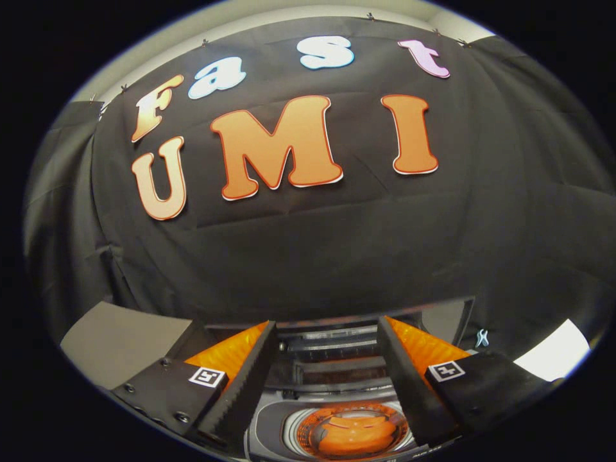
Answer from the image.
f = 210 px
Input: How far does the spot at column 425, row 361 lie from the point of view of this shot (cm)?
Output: Approximately 7.1 cm
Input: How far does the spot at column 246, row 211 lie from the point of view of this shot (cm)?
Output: Approximately 64.2 cm
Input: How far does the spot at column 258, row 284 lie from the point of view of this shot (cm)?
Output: Approximately 72.5 cm
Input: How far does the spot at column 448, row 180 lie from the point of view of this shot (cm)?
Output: Approximately 57.1 cm
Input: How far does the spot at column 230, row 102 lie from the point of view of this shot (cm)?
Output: Approximately 53.2 cm
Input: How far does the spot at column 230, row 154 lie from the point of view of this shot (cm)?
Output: Approximately 58.3 cm
